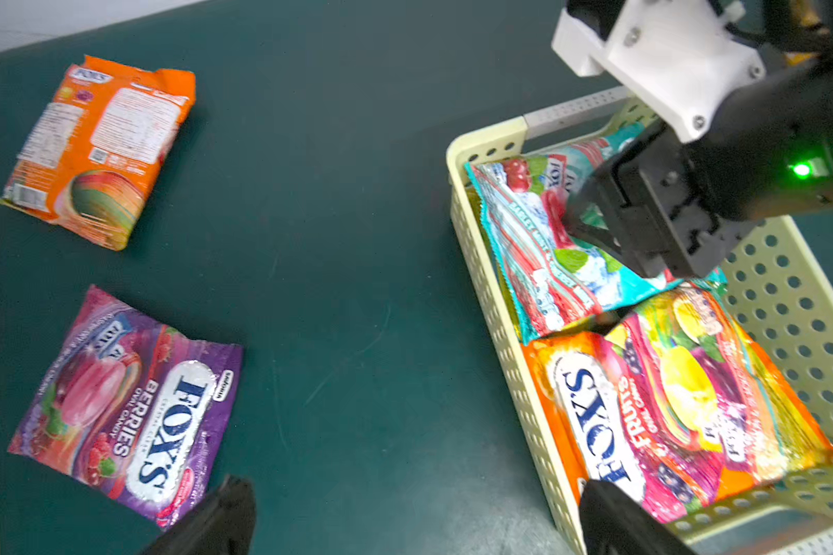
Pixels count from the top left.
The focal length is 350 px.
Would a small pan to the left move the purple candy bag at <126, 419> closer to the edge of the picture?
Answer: No
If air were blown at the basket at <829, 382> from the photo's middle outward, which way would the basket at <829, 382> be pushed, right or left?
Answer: Right
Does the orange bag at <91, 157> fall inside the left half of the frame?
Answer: Yes
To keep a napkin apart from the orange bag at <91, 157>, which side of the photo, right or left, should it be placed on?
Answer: Right
